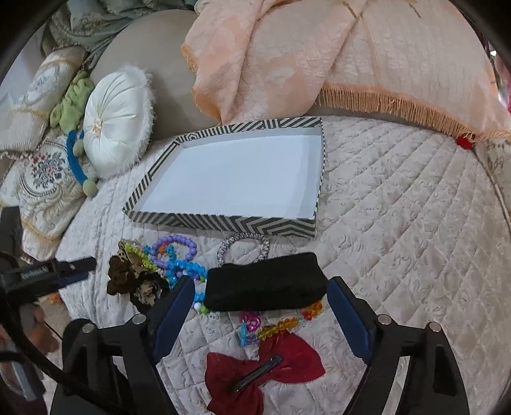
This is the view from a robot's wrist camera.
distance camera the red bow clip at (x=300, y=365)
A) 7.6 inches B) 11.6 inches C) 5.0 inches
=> C)
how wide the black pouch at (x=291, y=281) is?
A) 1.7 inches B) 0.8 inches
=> A)
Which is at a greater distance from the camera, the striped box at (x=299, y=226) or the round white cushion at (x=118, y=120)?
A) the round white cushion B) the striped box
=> A)
